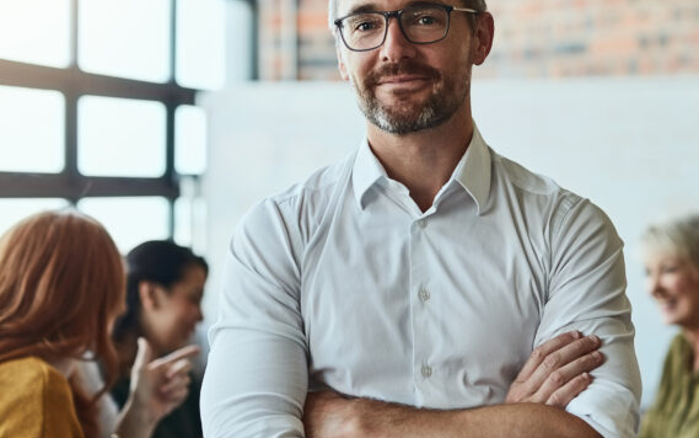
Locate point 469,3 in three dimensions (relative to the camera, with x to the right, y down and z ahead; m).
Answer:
(0.19, -0.33, 1.68)

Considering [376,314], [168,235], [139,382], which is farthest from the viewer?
[168,235]

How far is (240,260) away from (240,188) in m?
2.69

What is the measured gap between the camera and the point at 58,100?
14.3 feet

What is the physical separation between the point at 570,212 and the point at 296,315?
17.5 inches

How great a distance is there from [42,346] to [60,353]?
41 mm

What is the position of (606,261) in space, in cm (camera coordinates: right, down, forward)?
(39, 6, 163)

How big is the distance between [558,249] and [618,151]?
96.1 inches

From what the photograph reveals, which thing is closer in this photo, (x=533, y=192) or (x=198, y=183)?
(x=533, y=192)

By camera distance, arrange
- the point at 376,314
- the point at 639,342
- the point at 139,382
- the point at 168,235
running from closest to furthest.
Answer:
the point at 376,314 < the point at 139,382 < the point at 639,342 < the point at 168,235

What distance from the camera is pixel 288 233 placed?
1.67 metres

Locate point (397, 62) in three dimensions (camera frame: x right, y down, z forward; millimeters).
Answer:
(71, -232, 1608)

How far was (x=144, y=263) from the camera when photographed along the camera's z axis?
10.1ft

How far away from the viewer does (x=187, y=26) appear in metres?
4.92

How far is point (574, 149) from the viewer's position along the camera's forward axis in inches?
157

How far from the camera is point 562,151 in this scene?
158 inches

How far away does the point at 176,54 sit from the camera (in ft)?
16.0

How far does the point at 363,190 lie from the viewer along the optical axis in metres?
1.68

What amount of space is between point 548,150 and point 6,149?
2.03m

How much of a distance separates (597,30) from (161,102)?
1911 mm

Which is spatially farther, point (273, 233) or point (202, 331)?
point (202, 331)

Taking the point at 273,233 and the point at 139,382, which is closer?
the point at 273,233

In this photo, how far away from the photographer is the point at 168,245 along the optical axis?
10.2ft
